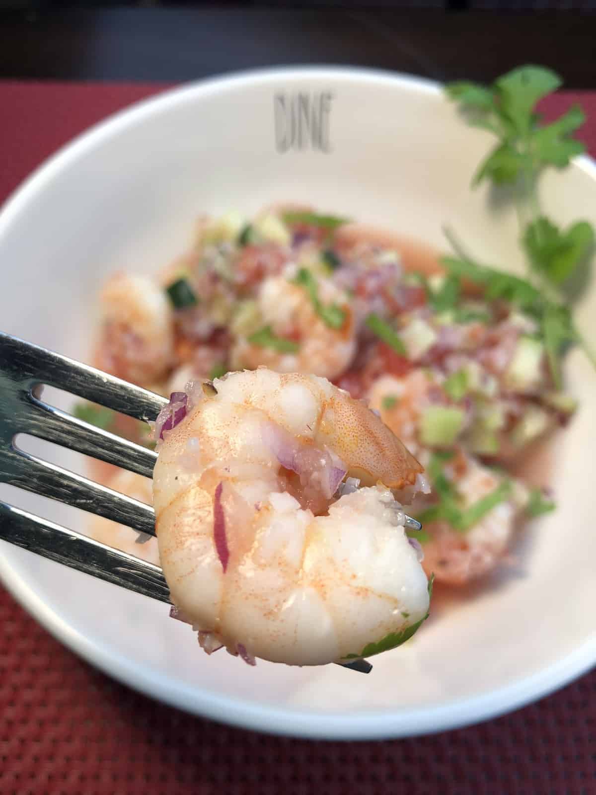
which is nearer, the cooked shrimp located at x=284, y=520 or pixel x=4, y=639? the cooked shrimp located at x=284, y=520
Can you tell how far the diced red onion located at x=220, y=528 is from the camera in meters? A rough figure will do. 0.15 m
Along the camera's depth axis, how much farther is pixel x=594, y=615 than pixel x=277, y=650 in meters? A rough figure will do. 0.05 m
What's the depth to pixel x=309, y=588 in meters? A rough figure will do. 0.15 m
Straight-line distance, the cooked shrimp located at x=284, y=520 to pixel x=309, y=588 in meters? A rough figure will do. 0.01 m
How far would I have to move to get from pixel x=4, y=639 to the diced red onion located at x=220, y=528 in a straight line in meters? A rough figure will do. 0.09 m
